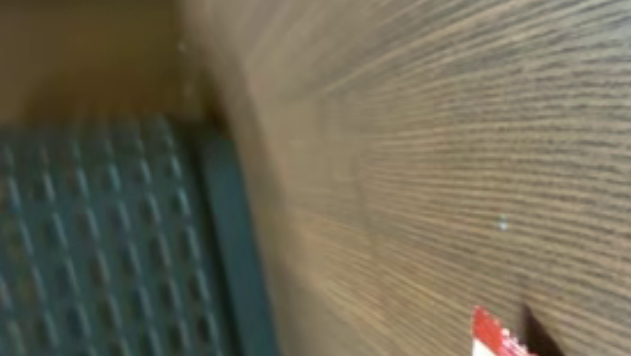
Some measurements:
**Question:** Work out how far the spot at (235, 21) is from the camera's viewpoint. Round it.
**Answer:** 18 inches

**Question:** Could you tell me how far apart the spot at (187, 327) and the spot at (558, 302) really are? Round it.
**Answer:** 20 inches

**Question:** Does the gap between the lens and the spot at (558, 302) exceed 3.7 inches?
**Answer:** yep

**Question:** Find which of the spot at (558, 175) and the spot at (473, 299) lies farther from the camera.
**Answer:** the spot at (473, 299)

**Question:** Let me know the depth of the spot at (127, 21). Round it.
**Answer:** 37 inches

